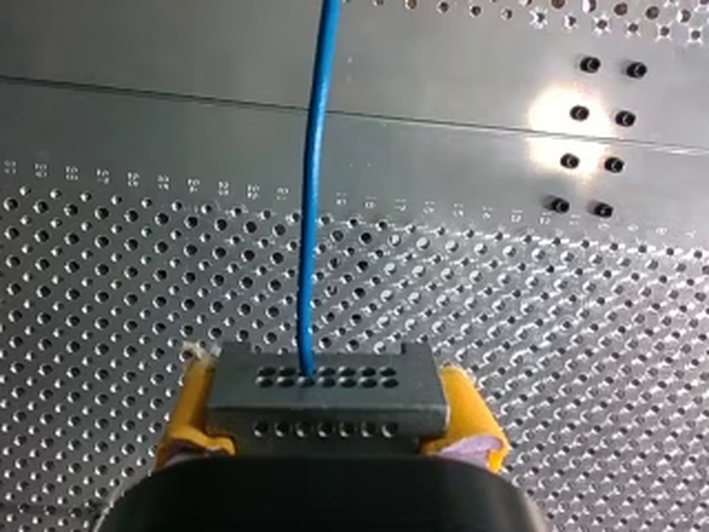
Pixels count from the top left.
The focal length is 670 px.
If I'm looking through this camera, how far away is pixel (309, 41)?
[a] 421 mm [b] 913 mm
a
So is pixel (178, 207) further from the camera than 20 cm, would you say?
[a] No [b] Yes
b
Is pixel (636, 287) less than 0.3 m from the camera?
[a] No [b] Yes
a
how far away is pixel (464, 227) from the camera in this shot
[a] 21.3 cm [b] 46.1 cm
b
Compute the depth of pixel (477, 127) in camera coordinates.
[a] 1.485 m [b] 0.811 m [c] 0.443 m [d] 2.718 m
c
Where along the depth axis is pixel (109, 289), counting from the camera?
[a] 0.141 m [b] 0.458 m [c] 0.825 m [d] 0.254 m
b
